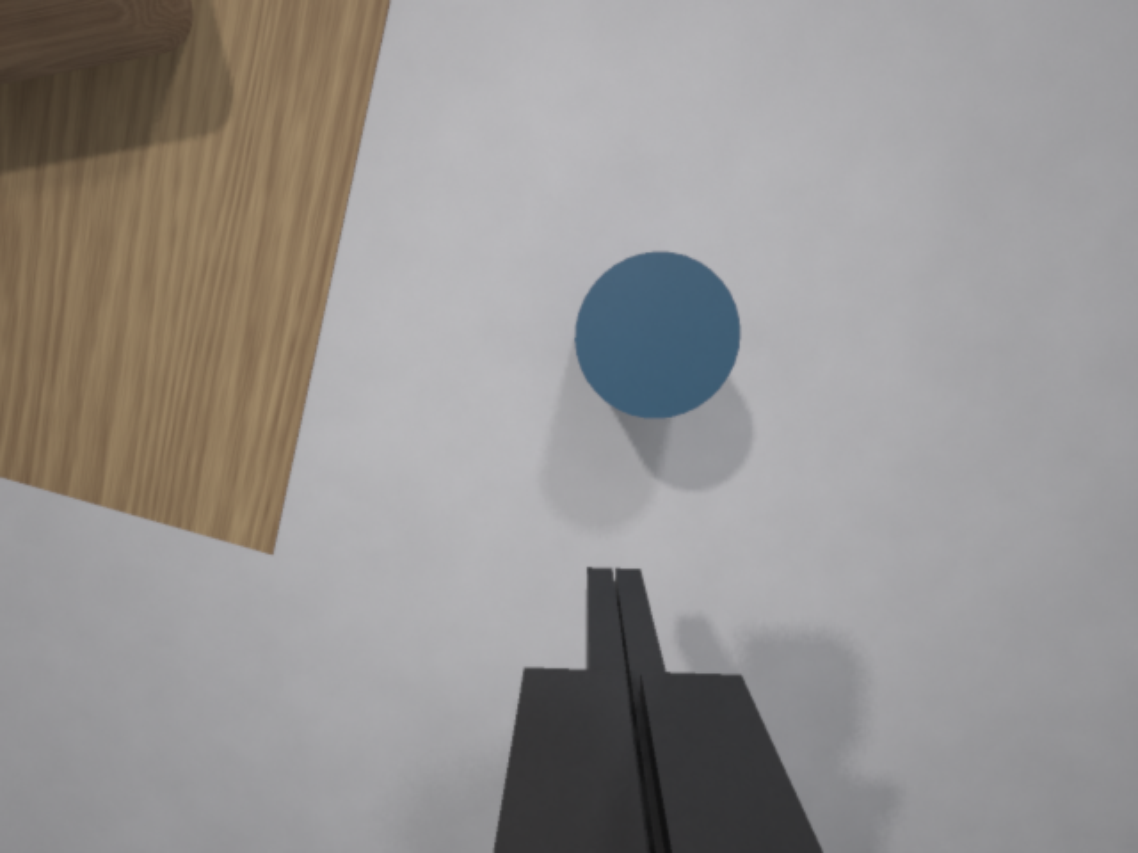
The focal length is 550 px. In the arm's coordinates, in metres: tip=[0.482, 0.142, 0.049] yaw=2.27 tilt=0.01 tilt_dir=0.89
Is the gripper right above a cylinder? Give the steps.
Cylinder: at (657, 334)
Going straight down, the gripper lands at: (597, 462)
Error right in the picture ≈ 0.015 m
Error up in the picture ≈ 0.063 m
Picture right, in the arm's axes = (cos(yaw), sin(yaw)) = (cos(2.27), sin(2.27)) = (-0.644, 0.765)
Picture up, in the arm's axes = (-sin(yaw), cos(yaw)) = (-0.765, -0.644)
Move = error right · picture right + error up · picture up = 0.015 · (-0.644, 0.765) + 0.063 · (-0.765, -0.644) = (-0.058, -0.029) m
Target = tip + move = (0.482, 0.142) + (-0.058, -0.029) = (0.424, 0.113) m
Length of the move = √((-0.058)² + (-0.029)²) = 0.065 m
Lined up (within 0.02 m)? 0.065 ≥ 0.02, so no
